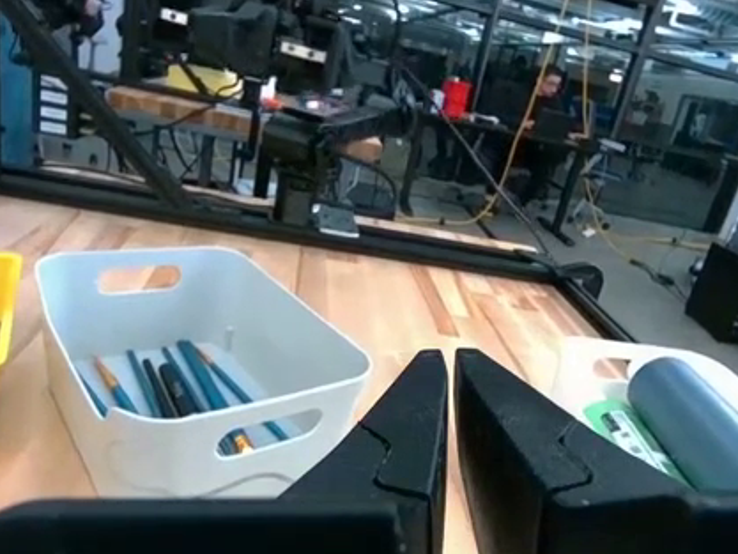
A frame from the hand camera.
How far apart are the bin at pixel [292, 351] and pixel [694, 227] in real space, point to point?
4.203m.
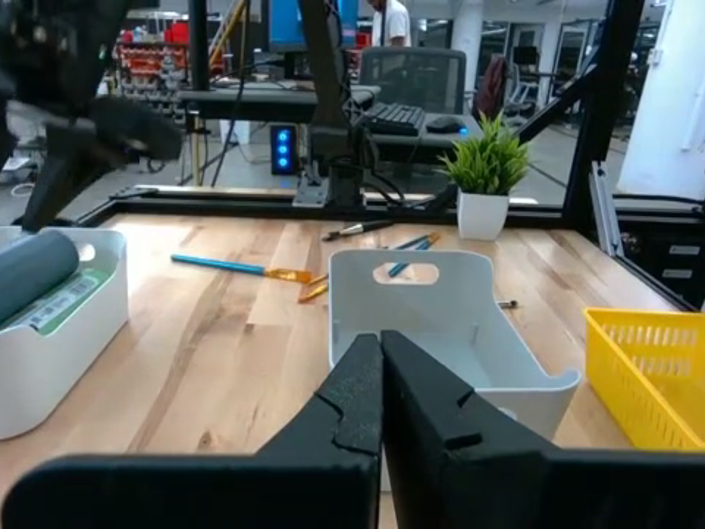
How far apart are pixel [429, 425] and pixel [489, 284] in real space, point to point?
0.347m.
